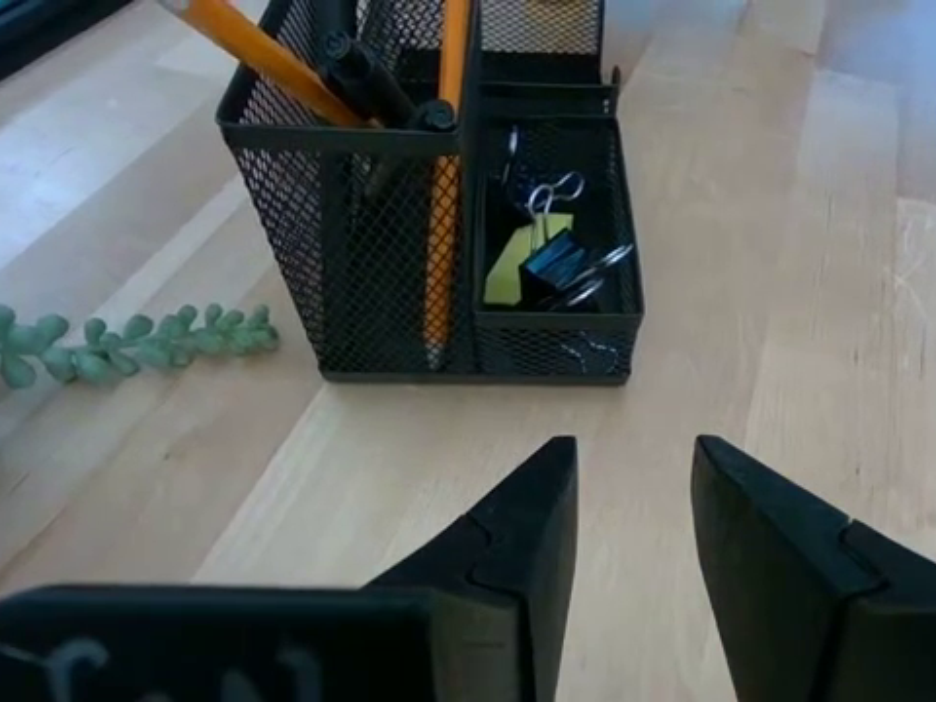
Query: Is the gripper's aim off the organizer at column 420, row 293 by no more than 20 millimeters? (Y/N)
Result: N
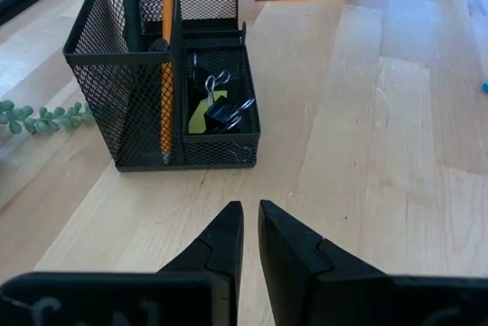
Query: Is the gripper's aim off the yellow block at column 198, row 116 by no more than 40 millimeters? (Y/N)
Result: Y
